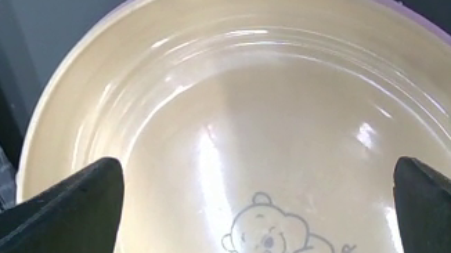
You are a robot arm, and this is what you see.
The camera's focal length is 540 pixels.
The orange-tan plate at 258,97 closer than 0.02 m to the fingertips? Answer yes or no.
Answer:
no
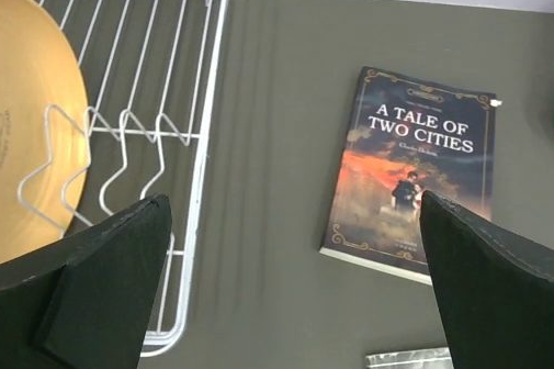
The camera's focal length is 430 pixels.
The orange-tan plate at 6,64 closer than 0.65 m to the fingertips? Answer yes or no.
Answer:
yes
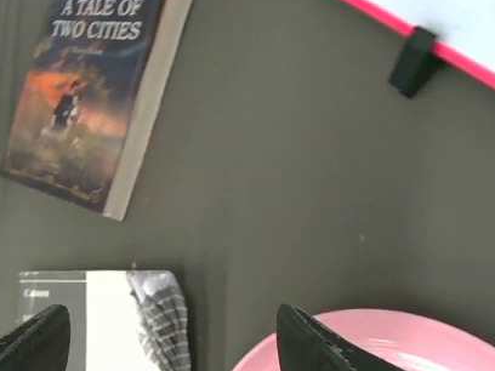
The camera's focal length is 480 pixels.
The small black clip closer than 0.08 m to the fingertips? Answer yes or no.
Answer:
no
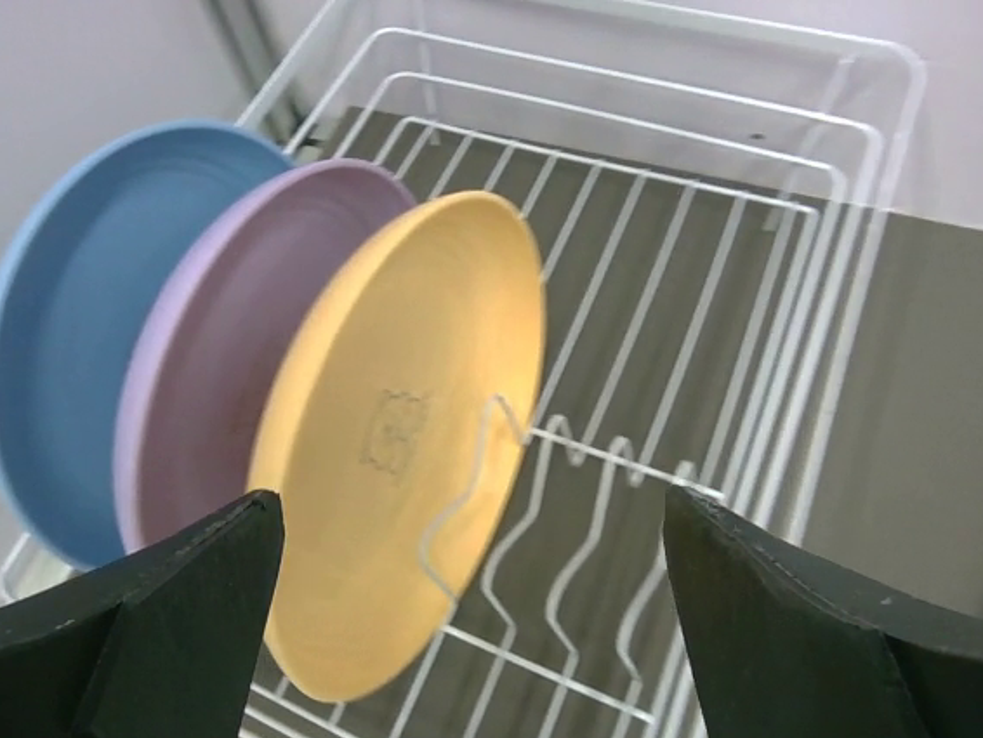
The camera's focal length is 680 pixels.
The blue plate at 87,264 closer than 0.3 m to the fingertips? Answer yes or no.
Answer:
yes
